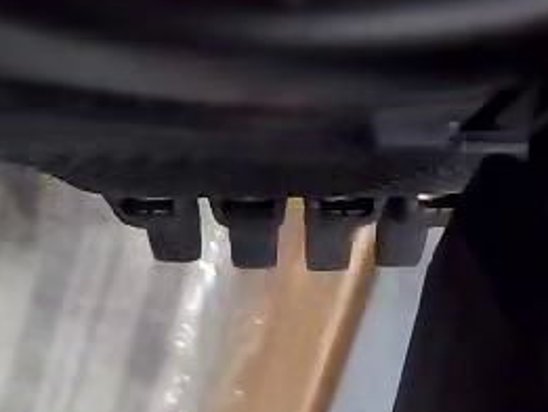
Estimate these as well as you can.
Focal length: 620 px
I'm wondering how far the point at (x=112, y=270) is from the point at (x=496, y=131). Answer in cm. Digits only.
61.5

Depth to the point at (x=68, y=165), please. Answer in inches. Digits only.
3.2

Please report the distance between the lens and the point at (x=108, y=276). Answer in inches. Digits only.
25.3

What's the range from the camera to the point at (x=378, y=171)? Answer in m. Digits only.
0.086

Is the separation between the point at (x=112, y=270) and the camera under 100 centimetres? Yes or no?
Yes.

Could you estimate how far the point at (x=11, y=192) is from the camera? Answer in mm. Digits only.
602

